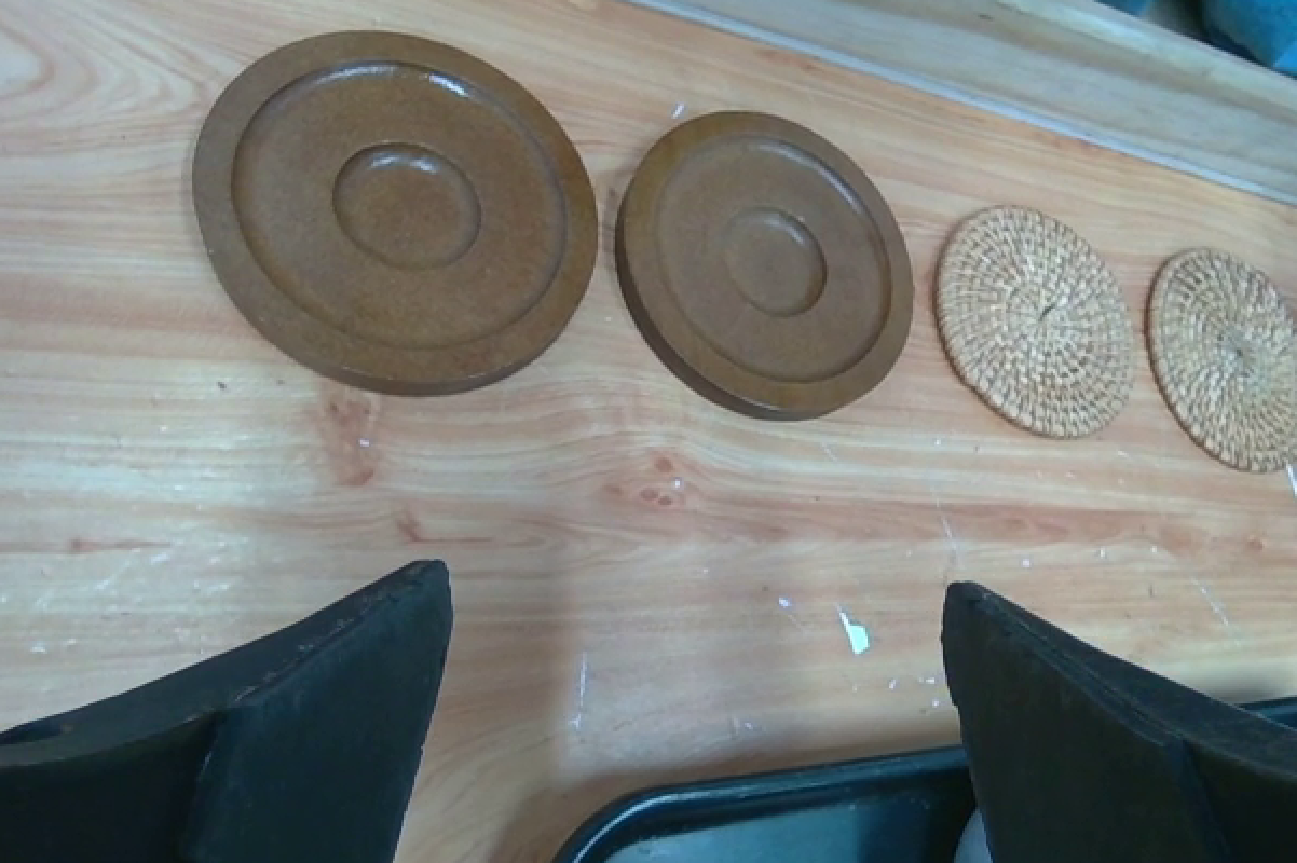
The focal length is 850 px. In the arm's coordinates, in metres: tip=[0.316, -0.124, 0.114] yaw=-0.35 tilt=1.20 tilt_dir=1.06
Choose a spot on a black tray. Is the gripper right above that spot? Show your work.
Black tray: at (825, 859)
Spot straight below the gripper: (560, 647)
Error right in the picture ≈ 0.085 m
Error up in the picture ≈ -0.058 m
Picture right, in the arm's axes = (cos(yaw), sin(yaw)) = (cos(-0.35), sin(-0.35)) = (0.939, -0.343)
Picture up, in the arm's axes = (-sin(yaw), cos(yaw)) = (0.343, 0.939)
Move = error right · picture right + error up · picture up = 0.085 · (0.939, -0.343) + (-0.058) · (0.343, 0.939) = (0.060, -0.084) m
Goal = tip + move = (0.316, -0.124) + (0.060, -0.084) = (0.376, -0.208) m
Length of the move = √(0.060² + (-0.084)²) = 0.103 m
Lined up (within 0.02 m)? 0.103 ≥ 0.02, so no
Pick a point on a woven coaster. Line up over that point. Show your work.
Woven coaster: at (1032, 303)
Spot straight below the gripper: (560, 647)
Error right in the picture ≈ 0.177 m
Error up in the picture ≈ 0.145 m
Picture right, in the arm's axes = (cos(yaw), sin(yaw)) = (cos(-0.35), sin(-0.35)) = (0.939, -0.343)
Picture up, in the arm's axes = (-sin(yaw), cos(yaw)) = (0.343, 0.939)
Move = error right · picture right + error up · picture up = 0.177 · (0.939, -0.343) + 0.145 · (0.343, 0.939) = (0.216, 0.075) m
Goal = tip + move = (0.316, -0.124) + (0.216, 0.075) = (0.532, -0.049) m
Length of the move = √(0.216² + 0.075²) = 0.229 m
Lined up before the move (within 0.02 m)? 0.229 ≥ 0.02, so no
